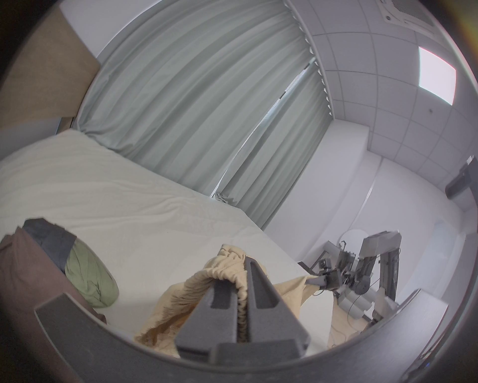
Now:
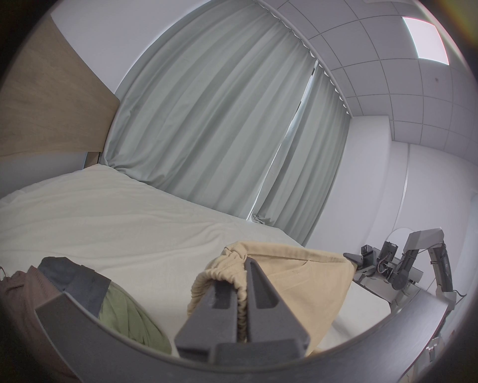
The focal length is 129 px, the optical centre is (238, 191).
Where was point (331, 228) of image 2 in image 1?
[291, 217]
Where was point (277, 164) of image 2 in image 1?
[247, 148]
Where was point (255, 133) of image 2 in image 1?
[231, 114]
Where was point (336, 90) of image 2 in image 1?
[325, 90]
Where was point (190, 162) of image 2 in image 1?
[160, 134]
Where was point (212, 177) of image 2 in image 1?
[180, 151]
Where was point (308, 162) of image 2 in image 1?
[278, 152]
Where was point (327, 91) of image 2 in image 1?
[315, 88]
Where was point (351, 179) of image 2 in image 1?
[318, 176]
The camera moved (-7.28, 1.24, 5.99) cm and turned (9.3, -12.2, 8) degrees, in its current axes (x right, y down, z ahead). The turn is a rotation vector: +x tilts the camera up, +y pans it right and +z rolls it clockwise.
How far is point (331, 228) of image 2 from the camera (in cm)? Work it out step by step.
Match in image 1: (291, 217)
Lens distortion: too large to triangulate
Depth by eye ≈ 177.2 cm
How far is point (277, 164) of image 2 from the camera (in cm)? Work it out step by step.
Match in image 1: (247, 148)
Lens distortion: small
With the camera's turn undone = (247, 148) rotated by (-9.3, 12.2, -8) degrees = (270, 167)
Disparity in x = 270 - 277 = -7 px, too small to triangulate
Depth by eye ≈ 134.1 cm
